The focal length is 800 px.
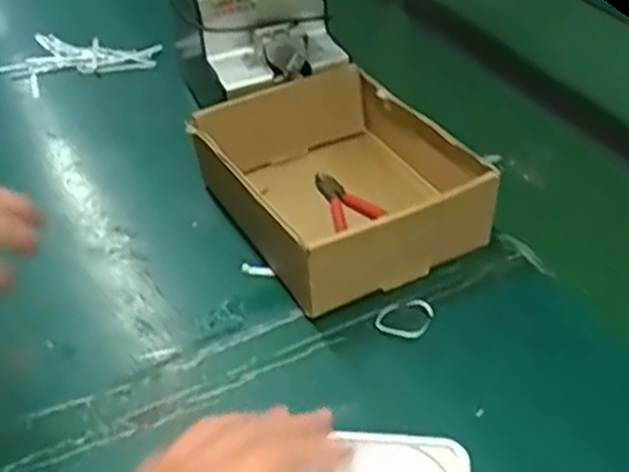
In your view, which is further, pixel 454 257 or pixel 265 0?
pixel 265 0

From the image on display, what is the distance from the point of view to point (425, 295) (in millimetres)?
604

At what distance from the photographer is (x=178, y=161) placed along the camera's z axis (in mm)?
754

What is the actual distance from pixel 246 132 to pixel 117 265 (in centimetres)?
16.6

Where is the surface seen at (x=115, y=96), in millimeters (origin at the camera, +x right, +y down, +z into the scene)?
(-216, -152, 866)

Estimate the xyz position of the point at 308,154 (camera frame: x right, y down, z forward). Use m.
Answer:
(-0.005, -0.076, 0.744)

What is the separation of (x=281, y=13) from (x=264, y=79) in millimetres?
68

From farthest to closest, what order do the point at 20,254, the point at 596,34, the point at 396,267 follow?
the point at 596,34, the point at 396,267, the point at 20,254

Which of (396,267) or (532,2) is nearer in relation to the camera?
(396,267)

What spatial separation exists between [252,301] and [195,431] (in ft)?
0.62

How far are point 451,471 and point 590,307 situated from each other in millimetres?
253

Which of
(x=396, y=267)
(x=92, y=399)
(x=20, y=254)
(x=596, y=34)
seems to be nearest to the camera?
(x=20, y=254)

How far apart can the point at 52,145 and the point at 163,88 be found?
5.17 inches

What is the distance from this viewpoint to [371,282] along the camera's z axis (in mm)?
603

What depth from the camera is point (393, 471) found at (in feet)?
1.44

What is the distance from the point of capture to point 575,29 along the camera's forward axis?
4.138 feet

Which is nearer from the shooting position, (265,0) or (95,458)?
(95,458)

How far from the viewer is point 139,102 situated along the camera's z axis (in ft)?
2.79

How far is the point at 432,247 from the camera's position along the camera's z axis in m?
0.61

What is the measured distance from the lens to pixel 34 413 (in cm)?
53.6

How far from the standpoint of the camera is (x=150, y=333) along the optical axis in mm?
589

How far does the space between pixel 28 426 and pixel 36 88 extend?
0.48m

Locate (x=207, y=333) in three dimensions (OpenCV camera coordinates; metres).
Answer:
(-0.079, 0.072, 0.589)
